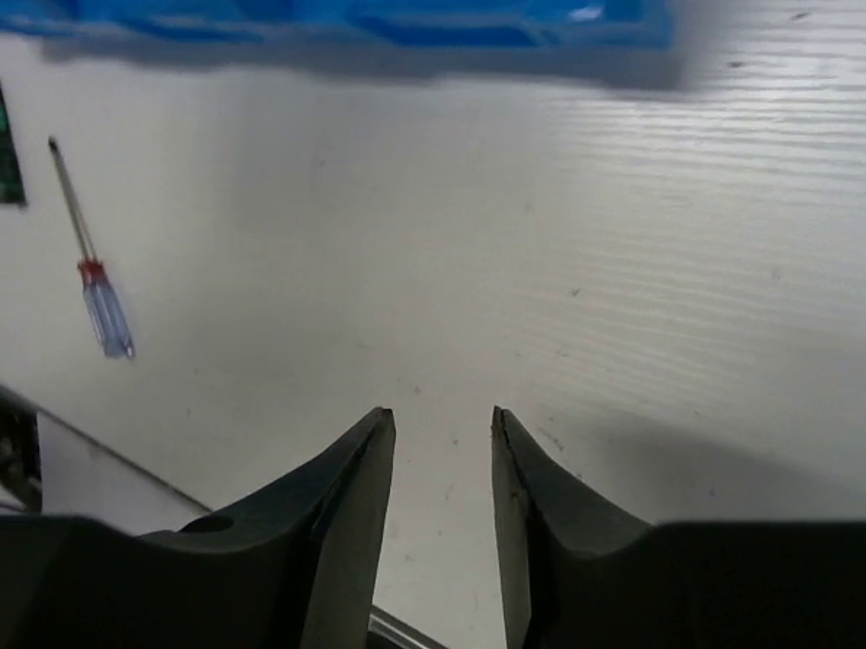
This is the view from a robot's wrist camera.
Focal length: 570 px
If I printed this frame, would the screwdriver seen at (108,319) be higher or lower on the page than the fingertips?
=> Higher.
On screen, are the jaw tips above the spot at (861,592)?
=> Yes.
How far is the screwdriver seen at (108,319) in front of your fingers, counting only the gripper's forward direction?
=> 7.8 in.
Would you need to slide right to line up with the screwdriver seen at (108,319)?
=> No.
